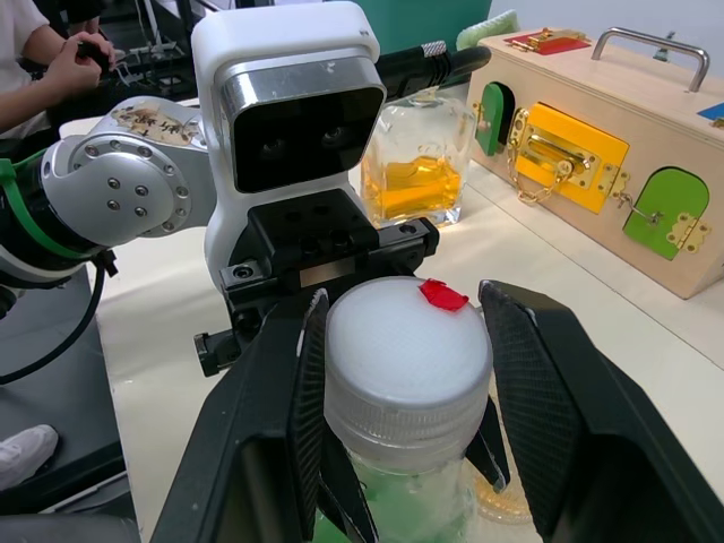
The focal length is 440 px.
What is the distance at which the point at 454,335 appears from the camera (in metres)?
0.095

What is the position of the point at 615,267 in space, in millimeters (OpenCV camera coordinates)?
(230, 1, 399)

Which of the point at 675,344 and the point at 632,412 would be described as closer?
the point at 632,412

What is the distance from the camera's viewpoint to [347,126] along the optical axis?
119 millimetres

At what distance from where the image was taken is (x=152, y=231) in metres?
0.217

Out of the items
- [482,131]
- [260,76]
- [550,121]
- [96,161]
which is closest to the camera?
[260,76]

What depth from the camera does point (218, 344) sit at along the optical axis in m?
0.140

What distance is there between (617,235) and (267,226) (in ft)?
1.225

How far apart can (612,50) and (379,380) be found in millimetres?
505

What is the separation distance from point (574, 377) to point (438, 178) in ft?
1.159

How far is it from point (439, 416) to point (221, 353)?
0.080 m

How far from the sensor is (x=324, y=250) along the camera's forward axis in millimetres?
134

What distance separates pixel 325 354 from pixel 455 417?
30mm

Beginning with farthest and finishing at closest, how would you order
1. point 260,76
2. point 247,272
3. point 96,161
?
point 96,161, point 247,272, point 260,76

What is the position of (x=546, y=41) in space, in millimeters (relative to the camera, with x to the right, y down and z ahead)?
(192, -234, 458)

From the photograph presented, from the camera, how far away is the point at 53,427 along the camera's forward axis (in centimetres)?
103.2

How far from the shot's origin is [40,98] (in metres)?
0.881

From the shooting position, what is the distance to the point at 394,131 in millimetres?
377

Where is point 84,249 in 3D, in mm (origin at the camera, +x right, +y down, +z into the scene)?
(-137, -8, 218)

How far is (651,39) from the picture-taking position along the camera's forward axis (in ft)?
1.292

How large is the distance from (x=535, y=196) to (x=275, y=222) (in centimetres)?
38.9

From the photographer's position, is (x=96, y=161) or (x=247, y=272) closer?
(x=247, y=272)

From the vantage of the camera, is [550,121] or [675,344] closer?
[675,344]
